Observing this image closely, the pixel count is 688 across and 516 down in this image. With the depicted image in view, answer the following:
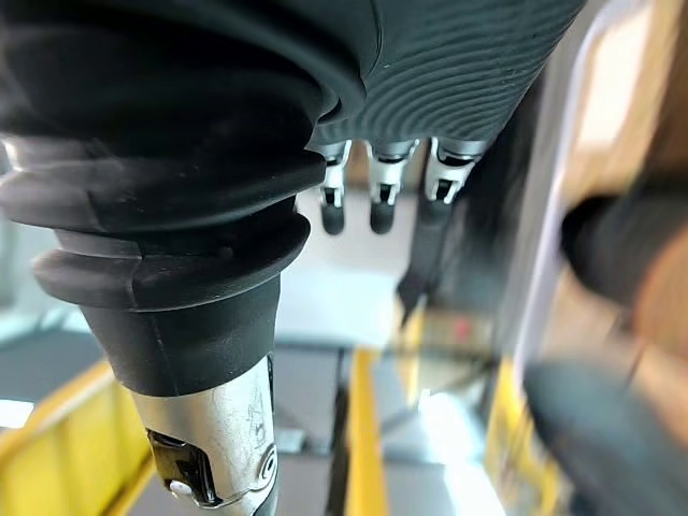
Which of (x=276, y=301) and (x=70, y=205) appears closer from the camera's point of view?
(x=70, y=205)

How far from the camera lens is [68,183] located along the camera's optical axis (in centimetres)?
4.8

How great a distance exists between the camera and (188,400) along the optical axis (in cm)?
7.5

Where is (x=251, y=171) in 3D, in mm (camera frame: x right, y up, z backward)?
(-14, 17, -54)

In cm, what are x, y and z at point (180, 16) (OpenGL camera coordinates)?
(-2.0, 3.2, -4.0)

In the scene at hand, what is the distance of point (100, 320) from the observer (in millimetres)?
63

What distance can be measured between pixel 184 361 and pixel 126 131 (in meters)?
0.045

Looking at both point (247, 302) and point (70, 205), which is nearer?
point (70, 205)

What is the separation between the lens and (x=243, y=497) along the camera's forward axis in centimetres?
8.9

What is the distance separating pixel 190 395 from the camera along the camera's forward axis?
0.243 ft

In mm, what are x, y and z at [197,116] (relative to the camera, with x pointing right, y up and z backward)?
(-21, 23, -48)

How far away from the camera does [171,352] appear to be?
6.7cm

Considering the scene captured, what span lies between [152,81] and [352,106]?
0.041 m

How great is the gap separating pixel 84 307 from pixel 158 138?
0.120ft

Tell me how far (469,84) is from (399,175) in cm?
8.8

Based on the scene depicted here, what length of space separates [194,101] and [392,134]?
65mm

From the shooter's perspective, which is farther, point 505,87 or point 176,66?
point 505,87

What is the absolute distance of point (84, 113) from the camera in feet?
0.141

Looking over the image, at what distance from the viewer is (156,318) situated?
6.3cm

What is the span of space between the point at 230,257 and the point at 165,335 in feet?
0.071

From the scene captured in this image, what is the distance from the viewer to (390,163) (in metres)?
0.151
